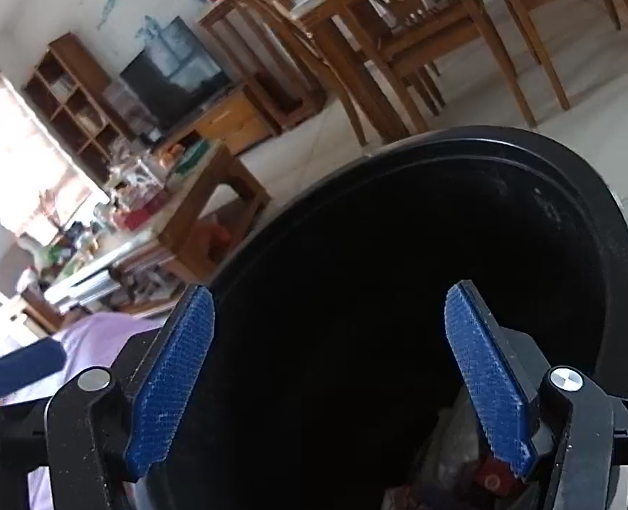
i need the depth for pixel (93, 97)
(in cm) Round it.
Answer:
I'd say 362 cm.
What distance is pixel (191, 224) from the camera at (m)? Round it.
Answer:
Roughly 1.95 m.
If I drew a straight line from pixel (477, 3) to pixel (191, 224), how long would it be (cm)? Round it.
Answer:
It's about 149 cm.
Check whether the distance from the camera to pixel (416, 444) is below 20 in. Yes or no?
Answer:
Yes.
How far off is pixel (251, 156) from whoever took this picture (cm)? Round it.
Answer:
About 328 cm from the camera.
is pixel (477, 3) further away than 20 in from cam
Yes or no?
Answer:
Yes.
